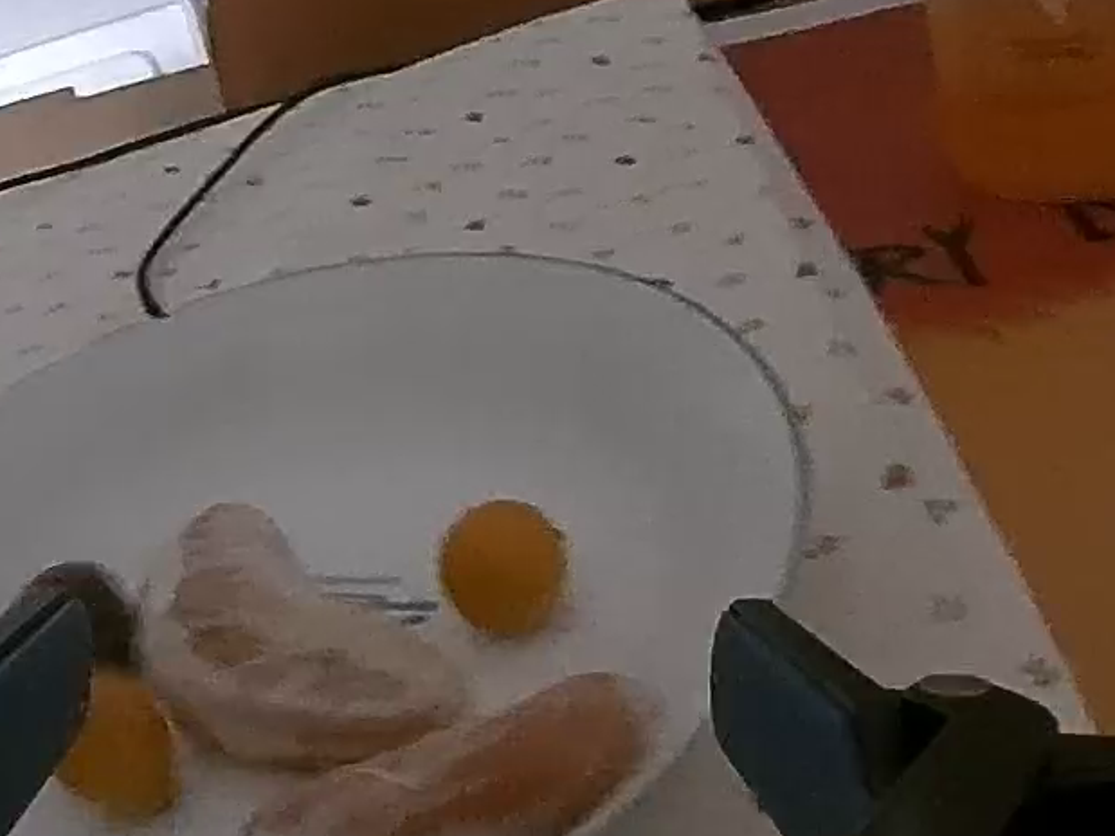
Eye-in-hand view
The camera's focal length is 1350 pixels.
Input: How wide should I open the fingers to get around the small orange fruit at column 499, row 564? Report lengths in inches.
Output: 0.9 inches
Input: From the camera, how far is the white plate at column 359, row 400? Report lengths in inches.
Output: 12.2 inches
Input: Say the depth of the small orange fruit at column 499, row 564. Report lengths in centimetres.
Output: 24.0 centimetres
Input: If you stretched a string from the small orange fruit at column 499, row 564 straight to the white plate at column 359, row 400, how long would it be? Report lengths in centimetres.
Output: 8.0 centimetres
